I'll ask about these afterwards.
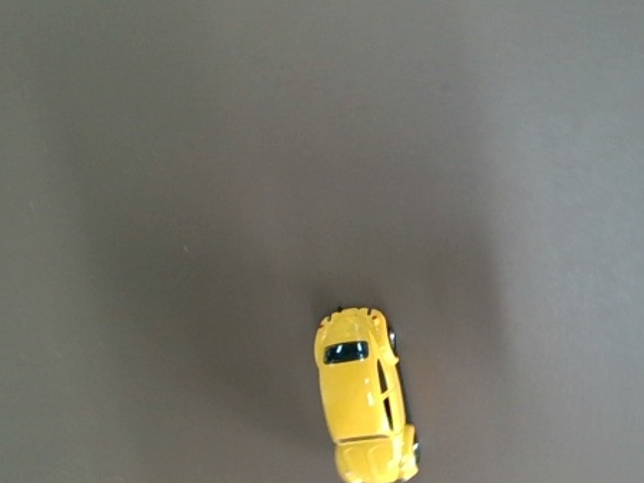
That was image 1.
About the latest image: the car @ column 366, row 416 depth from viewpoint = 11 inches
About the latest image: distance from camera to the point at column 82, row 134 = 15 inches
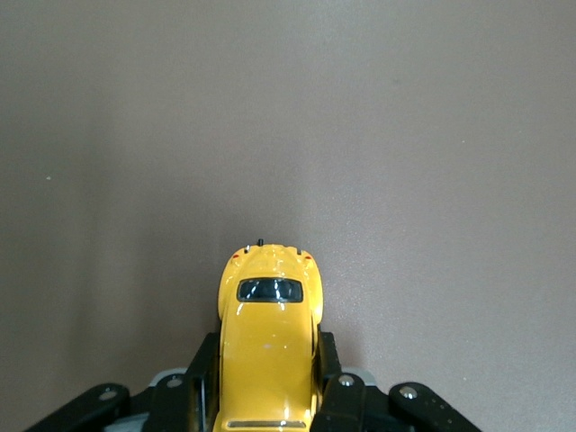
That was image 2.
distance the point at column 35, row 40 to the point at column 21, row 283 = 5 inches
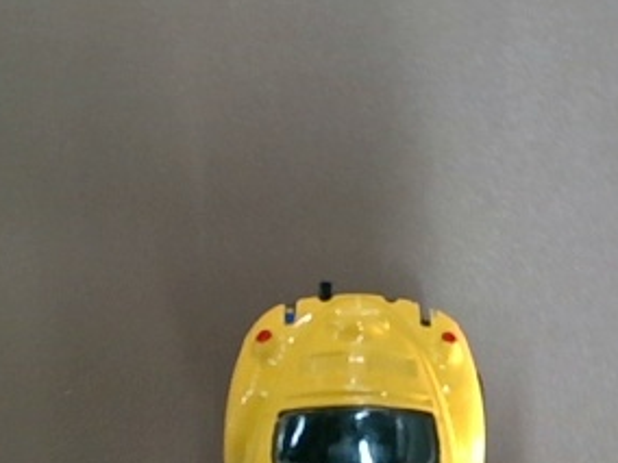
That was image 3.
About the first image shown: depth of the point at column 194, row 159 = 14 inches
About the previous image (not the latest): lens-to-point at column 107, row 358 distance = 6 inches
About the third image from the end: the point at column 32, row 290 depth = 16 inches
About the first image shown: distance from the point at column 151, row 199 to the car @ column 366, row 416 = 8 inches
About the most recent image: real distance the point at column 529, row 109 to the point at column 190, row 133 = 3 inches
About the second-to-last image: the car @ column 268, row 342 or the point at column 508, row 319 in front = the car @ column 268, row 342
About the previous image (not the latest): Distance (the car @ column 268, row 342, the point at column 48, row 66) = 7 inches
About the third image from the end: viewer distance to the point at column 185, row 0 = 14 inches
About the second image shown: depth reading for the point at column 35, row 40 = 7 inches
